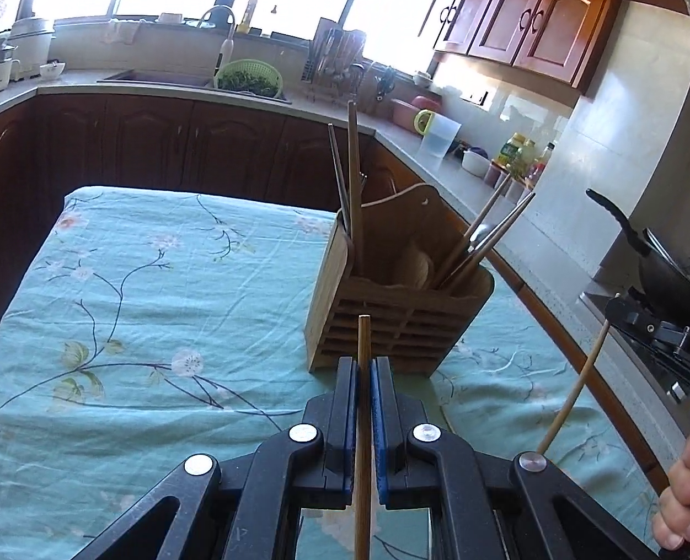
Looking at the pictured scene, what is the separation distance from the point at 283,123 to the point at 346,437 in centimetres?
126.6

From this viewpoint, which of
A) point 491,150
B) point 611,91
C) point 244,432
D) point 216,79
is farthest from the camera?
point 491,150

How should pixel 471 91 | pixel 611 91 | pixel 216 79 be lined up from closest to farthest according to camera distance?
pixel 611 91 → pixel 216 79 → pixel 471 91

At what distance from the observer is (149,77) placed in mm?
1163

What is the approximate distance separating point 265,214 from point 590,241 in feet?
2.691

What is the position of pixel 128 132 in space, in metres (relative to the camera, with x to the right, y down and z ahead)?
(-0.802, -0.537, 0.975)

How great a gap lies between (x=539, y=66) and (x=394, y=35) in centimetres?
113.4

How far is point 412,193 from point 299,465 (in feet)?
0.867

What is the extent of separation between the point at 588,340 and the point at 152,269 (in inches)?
25.79

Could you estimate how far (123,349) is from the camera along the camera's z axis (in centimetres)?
25.8

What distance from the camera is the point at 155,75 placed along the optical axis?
1.185m

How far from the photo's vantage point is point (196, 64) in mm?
1288

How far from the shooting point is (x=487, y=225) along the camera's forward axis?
713 mm

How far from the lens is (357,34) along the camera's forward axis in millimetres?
1328

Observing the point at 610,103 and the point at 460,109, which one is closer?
the point at 610,103

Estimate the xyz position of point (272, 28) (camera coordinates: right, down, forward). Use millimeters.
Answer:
(-396, -1291, 1365)

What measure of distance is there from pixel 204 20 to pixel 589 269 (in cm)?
194.2

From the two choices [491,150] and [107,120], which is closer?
[107,120]

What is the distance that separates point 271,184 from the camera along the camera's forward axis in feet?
4.273

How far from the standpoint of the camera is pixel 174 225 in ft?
1.404

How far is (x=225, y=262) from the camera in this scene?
404 millimetres

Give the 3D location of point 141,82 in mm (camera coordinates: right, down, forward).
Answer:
(-770, -729, 935)

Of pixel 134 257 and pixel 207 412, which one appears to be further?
pixel 134 257
